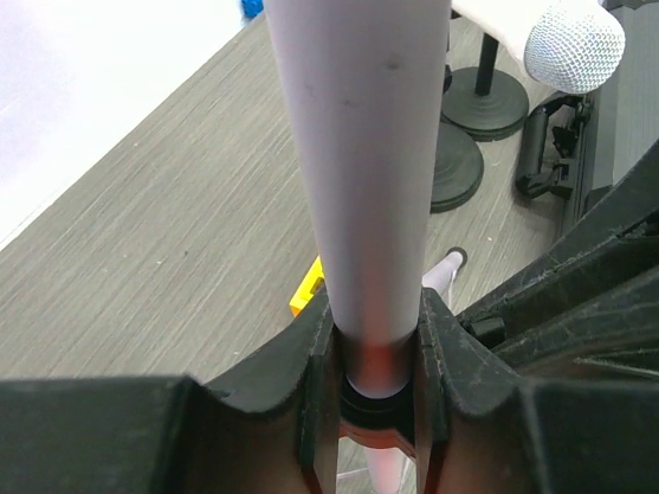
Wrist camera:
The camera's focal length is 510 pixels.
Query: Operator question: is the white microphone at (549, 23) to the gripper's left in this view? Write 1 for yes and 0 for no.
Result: 0
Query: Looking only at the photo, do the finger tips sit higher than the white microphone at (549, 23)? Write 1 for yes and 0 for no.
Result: 0
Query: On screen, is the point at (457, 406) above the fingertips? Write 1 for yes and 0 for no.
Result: 0
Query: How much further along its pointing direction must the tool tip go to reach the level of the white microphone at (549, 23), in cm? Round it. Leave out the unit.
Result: 16
